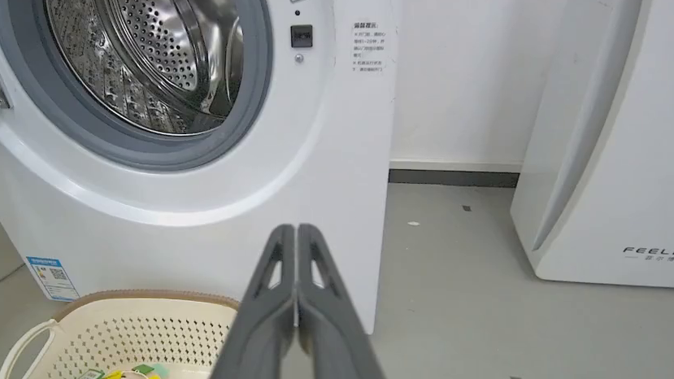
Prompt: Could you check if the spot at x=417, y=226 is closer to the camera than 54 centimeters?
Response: no

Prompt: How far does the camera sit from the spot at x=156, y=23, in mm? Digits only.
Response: 769

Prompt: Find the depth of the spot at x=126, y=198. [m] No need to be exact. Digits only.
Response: 0.55

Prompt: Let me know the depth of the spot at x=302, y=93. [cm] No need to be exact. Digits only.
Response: 45

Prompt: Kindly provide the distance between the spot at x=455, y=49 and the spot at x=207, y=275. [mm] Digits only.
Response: 676

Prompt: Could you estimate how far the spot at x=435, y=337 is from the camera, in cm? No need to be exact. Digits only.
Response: 68

